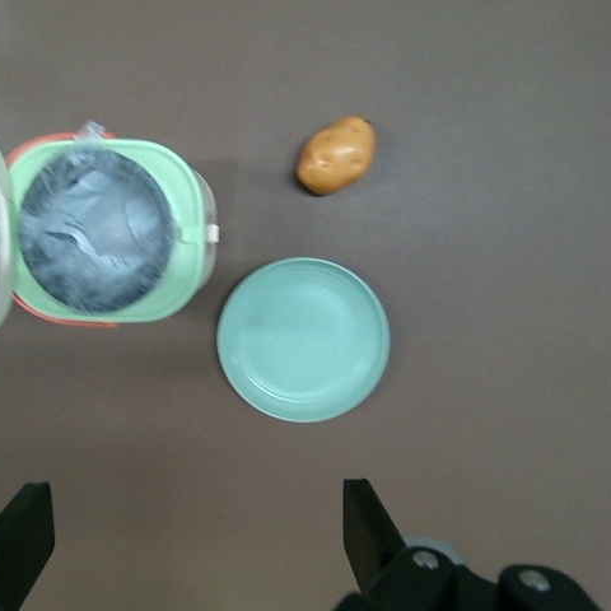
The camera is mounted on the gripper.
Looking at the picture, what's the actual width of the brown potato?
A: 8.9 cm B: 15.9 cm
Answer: A
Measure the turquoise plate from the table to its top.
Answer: 1.7 cm
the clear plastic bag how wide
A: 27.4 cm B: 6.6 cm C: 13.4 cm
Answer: C
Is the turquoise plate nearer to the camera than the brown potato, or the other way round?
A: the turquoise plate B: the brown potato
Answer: B
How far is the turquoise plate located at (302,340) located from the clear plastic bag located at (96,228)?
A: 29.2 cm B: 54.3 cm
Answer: A
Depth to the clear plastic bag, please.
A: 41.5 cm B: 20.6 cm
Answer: A
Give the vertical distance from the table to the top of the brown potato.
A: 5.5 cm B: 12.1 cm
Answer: A
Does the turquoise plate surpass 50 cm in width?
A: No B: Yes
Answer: A
